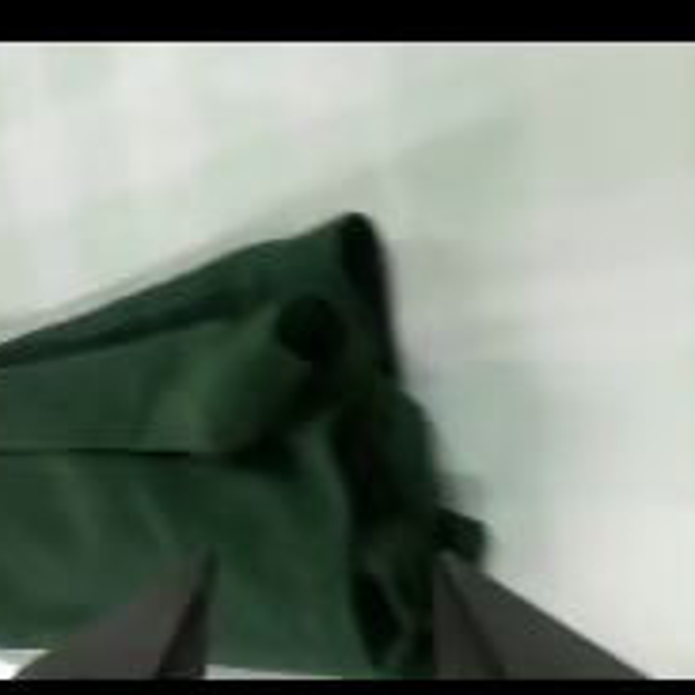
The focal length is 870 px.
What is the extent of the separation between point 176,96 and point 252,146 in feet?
0.123

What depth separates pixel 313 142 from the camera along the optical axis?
26.3 cm

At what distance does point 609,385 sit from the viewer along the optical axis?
22.0 centimetres

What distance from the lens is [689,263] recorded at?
203 mm

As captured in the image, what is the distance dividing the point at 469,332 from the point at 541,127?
0.057m

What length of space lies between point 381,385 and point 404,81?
0.084m

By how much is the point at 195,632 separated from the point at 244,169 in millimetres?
161

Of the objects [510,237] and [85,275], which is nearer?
[510,237]

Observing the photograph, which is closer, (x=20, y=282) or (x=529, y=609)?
(x=529, y=609)

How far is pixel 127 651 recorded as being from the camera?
0.444 feet

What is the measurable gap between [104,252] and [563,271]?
0.188 metres

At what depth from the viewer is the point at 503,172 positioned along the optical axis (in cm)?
22.7

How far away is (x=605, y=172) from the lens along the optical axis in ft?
0.693

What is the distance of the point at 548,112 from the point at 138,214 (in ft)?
0.533

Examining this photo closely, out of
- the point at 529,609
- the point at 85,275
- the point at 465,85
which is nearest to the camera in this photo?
the point at 529,609

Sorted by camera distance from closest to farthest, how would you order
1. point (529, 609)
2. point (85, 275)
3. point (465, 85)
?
1. point (529, 609)
2. point (465, 85)
3. point (85, 275)

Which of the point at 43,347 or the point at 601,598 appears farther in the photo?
the point at 43,347

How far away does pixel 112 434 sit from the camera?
29.7 cm

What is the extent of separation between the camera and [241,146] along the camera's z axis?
11.09 inches

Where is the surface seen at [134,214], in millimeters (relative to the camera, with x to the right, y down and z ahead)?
(-78, -49, 321)

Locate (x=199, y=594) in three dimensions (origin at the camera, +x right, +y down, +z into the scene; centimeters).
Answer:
(-2.9, 4.9, 16.8)

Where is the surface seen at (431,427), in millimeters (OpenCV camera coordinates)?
(25, 24, 256)

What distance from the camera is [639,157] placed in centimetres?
20.6
